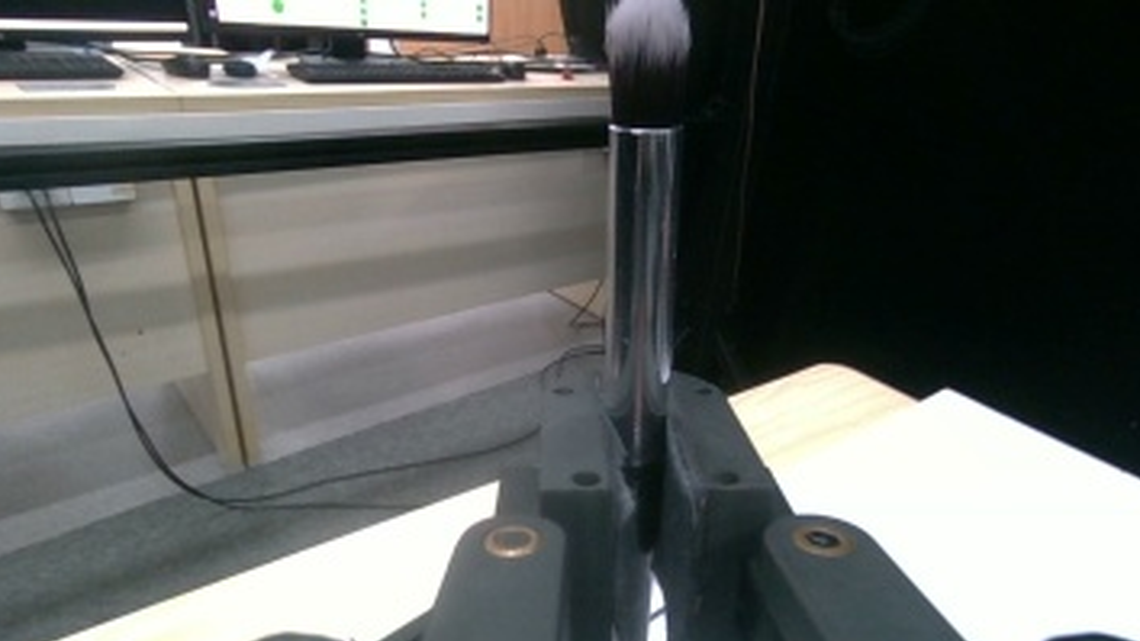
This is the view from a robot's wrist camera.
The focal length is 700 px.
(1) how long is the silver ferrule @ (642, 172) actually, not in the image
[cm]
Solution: ~4 centimetres
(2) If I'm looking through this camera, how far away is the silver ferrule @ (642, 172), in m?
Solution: ~0.08 metres
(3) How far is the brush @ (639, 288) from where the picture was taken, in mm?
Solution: ~86 millimetres
